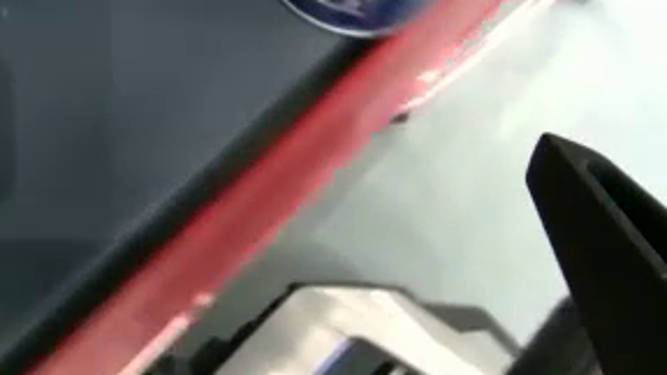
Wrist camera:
closest between pixel (450, 369) and pixel (563, 184):
Pixel (563, 184)
further back: pixel (330, 228) or pixel (107, 204):
Pixel (330, 228)
pixel (200, 126) distance from viewpoint:
0.219 m
closer to camera (pixel (167, 265) vs pixel (563, 96)):
Pixel (167, 265)
Distance (pixel (563, 184), pixel (167, 265)):
0.118 m
